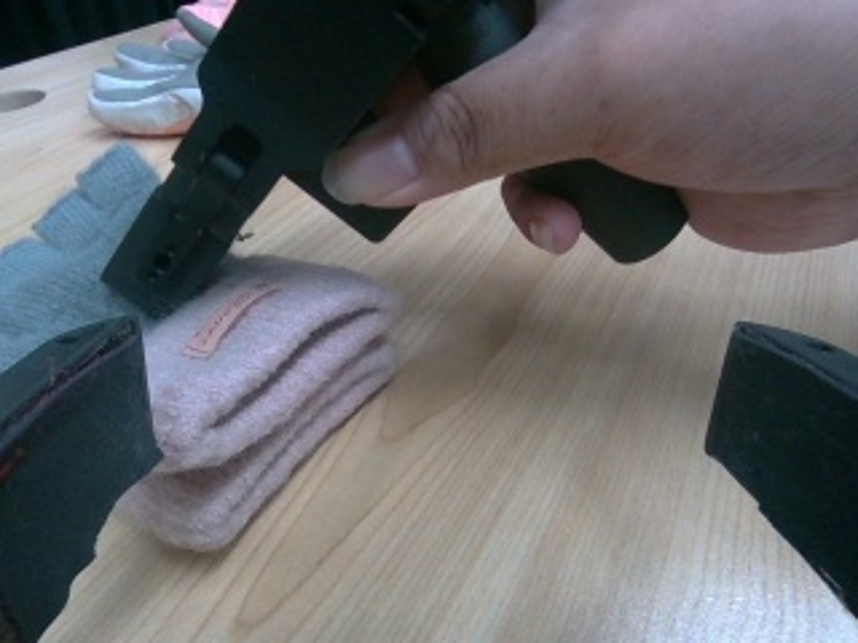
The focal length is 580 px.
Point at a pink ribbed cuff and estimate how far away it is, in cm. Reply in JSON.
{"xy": [264, 368], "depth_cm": 13.6}
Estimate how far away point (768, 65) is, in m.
0.097
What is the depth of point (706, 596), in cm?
12.6
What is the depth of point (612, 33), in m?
0.103
